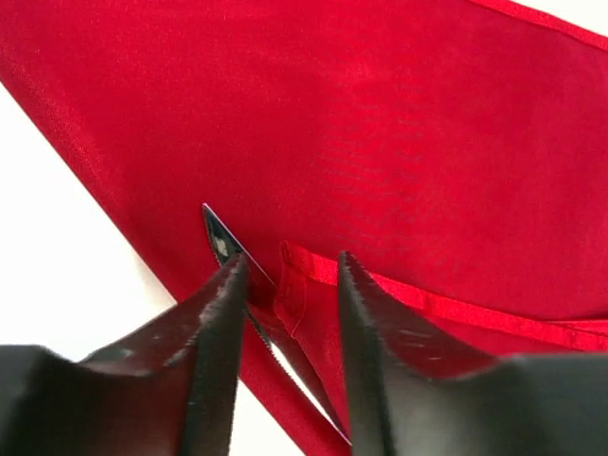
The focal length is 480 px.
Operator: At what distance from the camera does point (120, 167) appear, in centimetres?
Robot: around 16.8 centimetres
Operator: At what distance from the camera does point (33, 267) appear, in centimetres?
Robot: around 15.7 centimetres
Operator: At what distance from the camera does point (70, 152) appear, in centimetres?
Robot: around 16.3 centimetres
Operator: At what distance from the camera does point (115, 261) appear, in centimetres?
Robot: around 16.7 centimetres
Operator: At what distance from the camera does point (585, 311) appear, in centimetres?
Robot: around 24.3 centimetres
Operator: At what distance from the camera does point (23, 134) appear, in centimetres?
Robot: around 15.9 centimetres
